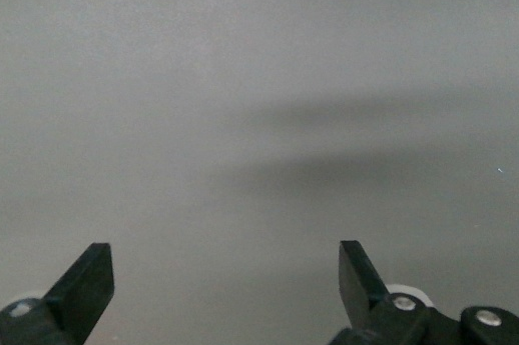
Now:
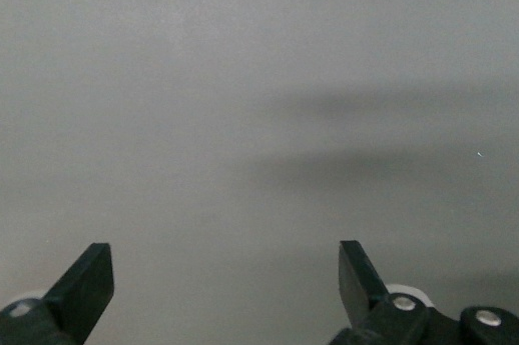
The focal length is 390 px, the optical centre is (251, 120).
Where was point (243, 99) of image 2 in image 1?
[271, 126]
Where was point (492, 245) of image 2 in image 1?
[516, 258]
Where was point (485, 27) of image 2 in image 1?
[500, 49]
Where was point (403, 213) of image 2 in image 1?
[429, 231]
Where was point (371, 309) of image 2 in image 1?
on the gripper
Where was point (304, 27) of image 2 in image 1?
[329, 55]
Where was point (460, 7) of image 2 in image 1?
[476, 31]
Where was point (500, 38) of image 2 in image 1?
[515, 59]
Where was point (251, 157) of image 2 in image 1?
[280, 183]
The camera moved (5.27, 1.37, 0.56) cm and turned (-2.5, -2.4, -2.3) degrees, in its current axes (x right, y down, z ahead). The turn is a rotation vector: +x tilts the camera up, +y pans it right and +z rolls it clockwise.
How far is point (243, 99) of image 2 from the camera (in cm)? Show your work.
Match in image 1: (271, 126)
Lens distortion: small
With the camera's turn undone = (271, 126) rotated by (2.5, 2.4, 2.3) degrees = (288, 110)
Parallax in x = 288 - 243 = 45 px
Pixels from centre = 288 - 251 = 37 px
Depth = (focal length * move right - pixels from centre * move ahead) / parallax = (390 * 5.27 - 37 * 0.56) / 45 = (2055.3 - 20.72) / 45 = 2034.58 / 45 = 45.2 cm
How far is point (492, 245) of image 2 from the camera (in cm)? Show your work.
Match in image 1: (516, 258)
Lens distortion: small
With the camera's turn undone = (516, 258) rotated by (2.5, 2.4, 2.3) degrees = (531, 254)
Parallax in x = 531 - 492 = 39 px
Pixels from centre = 531 - 251 = 280 px
Depth = (focal length * move right - pixels from centre * move ahead) / parallax = (390 * 5.27 - 280 * 0.56) / 39 = (2055.3 - 156.8) / 39 = 1898.5 / 39 = 48.7 cm
